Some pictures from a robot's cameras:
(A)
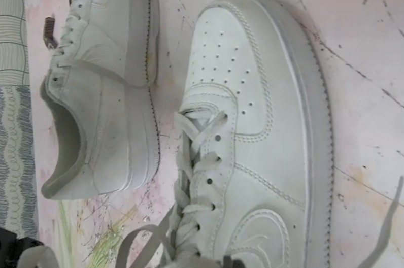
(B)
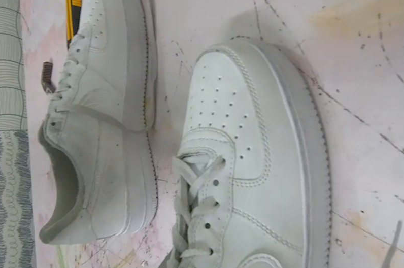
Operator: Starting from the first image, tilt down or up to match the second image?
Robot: up
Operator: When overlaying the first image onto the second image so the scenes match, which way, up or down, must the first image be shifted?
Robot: down
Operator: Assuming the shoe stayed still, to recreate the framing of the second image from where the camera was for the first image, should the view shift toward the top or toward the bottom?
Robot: toward the top
